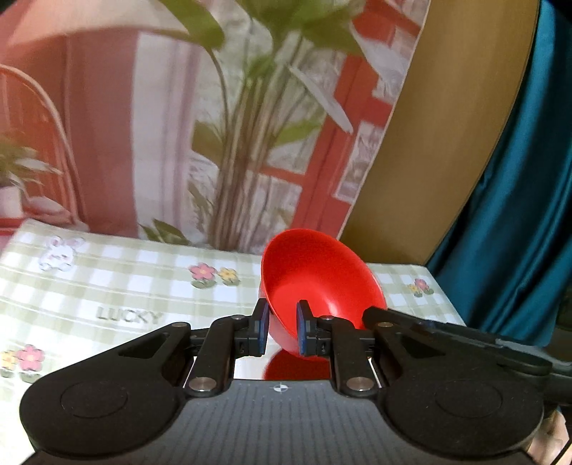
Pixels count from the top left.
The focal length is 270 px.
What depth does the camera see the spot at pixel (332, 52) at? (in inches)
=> Around 12.0 inches.
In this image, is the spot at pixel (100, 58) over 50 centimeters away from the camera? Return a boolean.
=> False
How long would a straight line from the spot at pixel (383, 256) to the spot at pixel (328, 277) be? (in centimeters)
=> Around 44.1 centimeters.
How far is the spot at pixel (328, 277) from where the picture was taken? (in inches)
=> Around 8.9 inches.
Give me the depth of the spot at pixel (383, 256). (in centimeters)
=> Around 61.5 centimeters.
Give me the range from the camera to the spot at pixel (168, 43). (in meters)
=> Around 0.250 meters.
